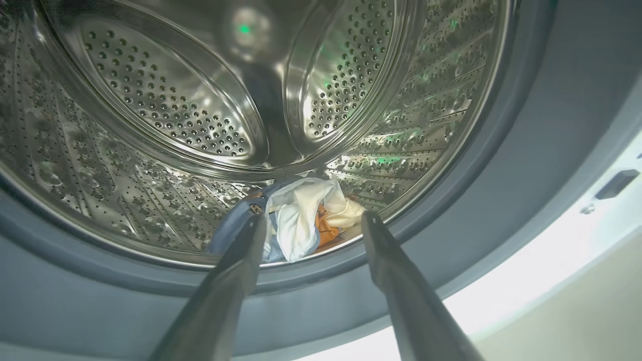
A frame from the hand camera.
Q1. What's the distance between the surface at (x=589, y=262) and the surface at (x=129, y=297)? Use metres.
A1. 0.316 m

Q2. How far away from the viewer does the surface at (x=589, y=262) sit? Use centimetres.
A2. 16.0 cm

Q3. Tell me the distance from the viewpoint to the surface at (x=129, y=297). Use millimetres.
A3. 157 mm

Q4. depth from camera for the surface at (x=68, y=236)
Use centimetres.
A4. 14.9 cm

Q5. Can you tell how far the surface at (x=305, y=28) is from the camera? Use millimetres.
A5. 348 mm

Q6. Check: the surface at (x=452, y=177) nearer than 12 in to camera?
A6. yes

